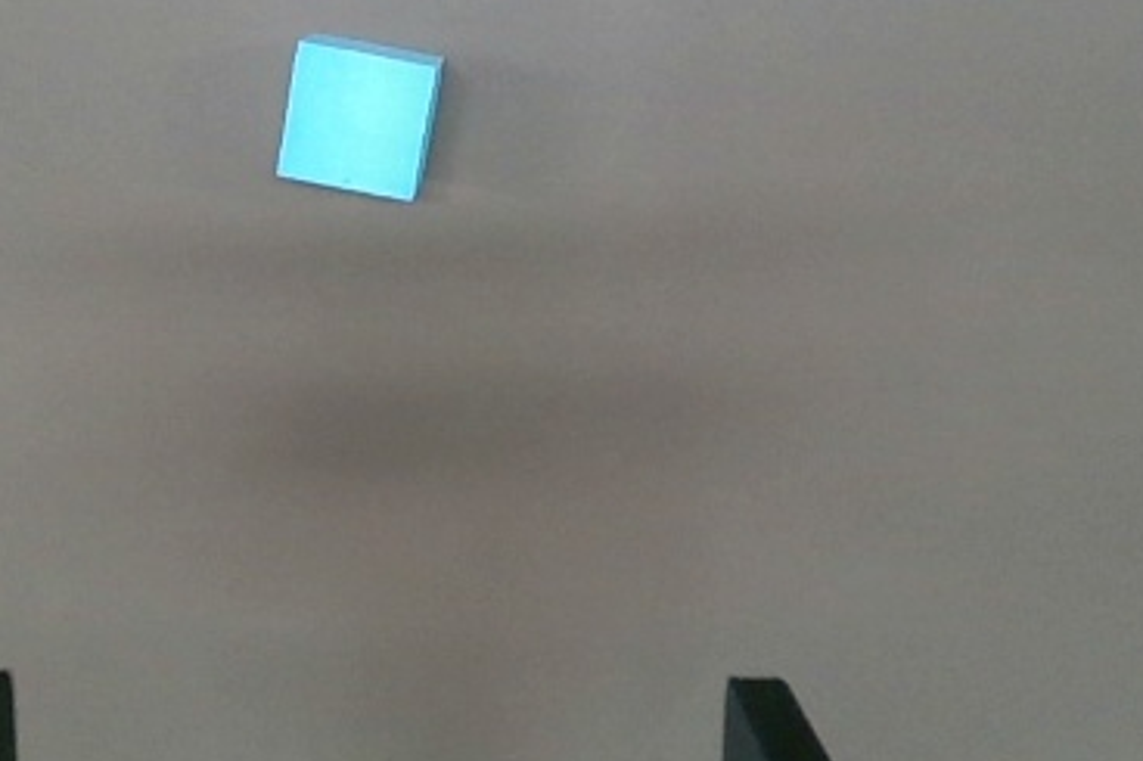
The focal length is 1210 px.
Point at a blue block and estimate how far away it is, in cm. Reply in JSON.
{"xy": [361, 100], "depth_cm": 52.0}
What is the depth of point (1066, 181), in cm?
57.1
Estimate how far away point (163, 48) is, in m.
0.575
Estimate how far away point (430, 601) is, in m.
0.639
